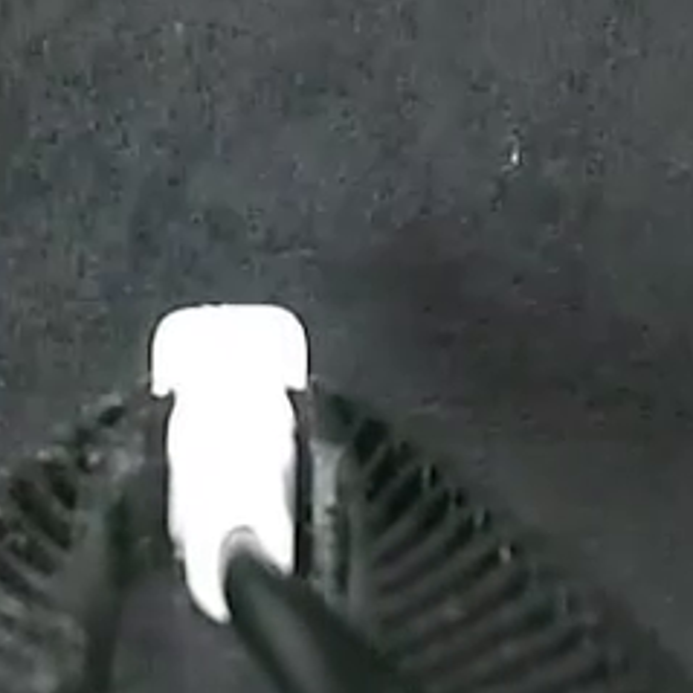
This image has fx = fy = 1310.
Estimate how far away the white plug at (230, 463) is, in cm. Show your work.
Real span ≈ 1.1 cm
Opposite edges: (169, 463), (294, 463)
Span in pixels = 294 − 169 = 125 px
Depth = focal length × real span ÷ span in pixels = 1310 × 1.1 ÷ 125 = 11.5 cm
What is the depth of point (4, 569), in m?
0.099
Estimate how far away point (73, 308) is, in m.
0.173
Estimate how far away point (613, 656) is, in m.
0.089
